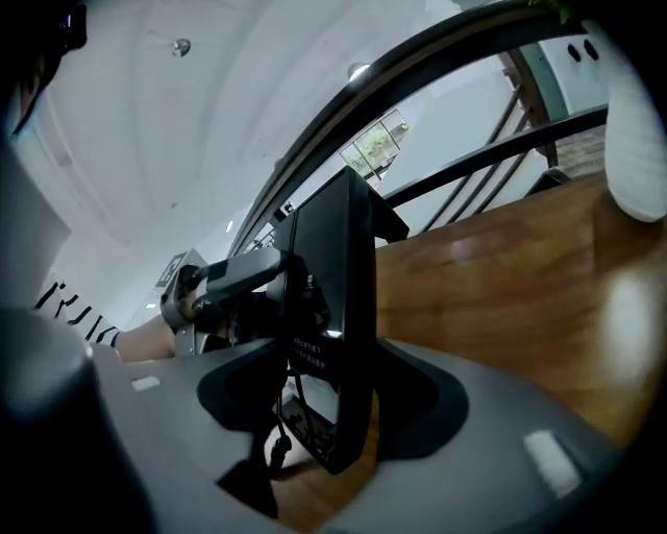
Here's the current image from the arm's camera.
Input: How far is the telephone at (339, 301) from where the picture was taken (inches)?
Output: It's 3.3 in away.
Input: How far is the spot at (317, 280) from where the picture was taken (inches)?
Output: It's 3.9 in away.
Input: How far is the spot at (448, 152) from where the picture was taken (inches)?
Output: It's 47.8 in away.
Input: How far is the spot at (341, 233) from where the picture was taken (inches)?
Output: It's 3.7 in away.
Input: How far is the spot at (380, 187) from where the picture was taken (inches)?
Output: It's 70.8 in away.
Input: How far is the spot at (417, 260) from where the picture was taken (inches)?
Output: It's 9.7 in away.
